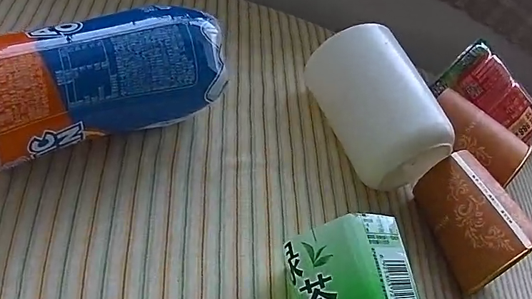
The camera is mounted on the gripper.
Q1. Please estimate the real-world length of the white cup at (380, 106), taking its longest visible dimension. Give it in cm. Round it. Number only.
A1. 11

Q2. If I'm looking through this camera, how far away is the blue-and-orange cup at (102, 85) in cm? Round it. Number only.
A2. 18

